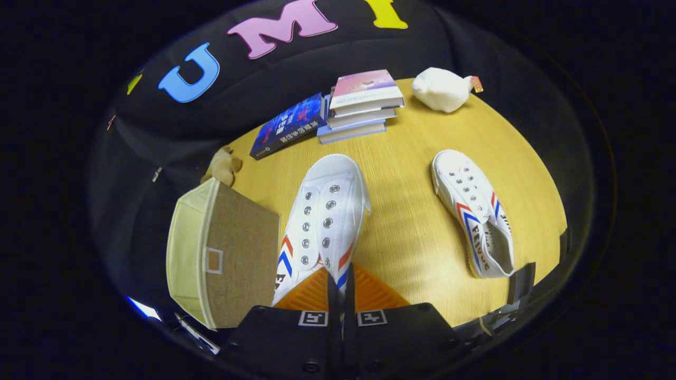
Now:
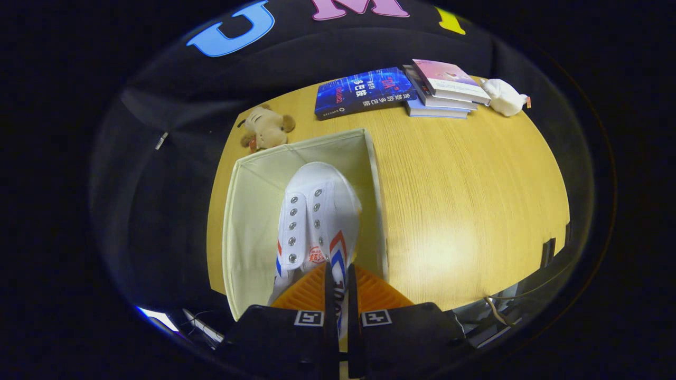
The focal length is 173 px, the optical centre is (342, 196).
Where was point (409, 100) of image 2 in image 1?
[318, 127]
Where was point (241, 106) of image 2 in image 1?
[216, 146]
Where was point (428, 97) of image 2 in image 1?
[330, 119]
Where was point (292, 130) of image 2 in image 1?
[238, 170]
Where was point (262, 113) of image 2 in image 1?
[218, 156]
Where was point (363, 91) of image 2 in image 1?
[282, 127]
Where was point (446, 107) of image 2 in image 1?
[354, 124]
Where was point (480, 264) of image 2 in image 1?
hidden
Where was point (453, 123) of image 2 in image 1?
[368, 140]
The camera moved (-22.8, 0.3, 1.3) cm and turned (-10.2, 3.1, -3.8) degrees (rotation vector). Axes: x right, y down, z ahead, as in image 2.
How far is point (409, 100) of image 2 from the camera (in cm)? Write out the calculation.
In image 1: (318, 127)
Lens distortion: too large to triangulate
Depth: about 34.3 cm
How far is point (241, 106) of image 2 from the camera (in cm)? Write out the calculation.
In image 1: (216, 146)
Lens distortion: too large to triangulate
Depth: about 62.7 cm
